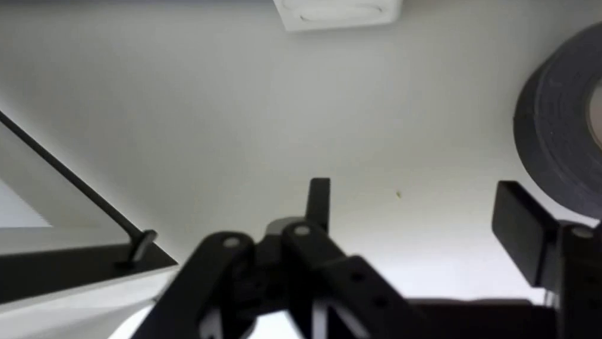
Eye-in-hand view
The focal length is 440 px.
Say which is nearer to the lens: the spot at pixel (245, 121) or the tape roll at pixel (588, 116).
tape roll at pixel (588, 116)
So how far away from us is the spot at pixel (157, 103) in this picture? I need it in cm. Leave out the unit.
38.4
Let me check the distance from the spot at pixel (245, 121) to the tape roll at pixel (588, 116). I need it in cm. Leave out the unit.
26.1
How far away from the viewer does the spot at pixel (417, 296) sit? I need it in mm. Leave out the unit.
339
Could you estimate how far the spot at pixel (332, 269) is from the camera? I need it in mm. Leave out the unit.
97
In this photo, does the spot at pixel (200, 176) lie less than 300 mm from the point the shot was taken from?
no
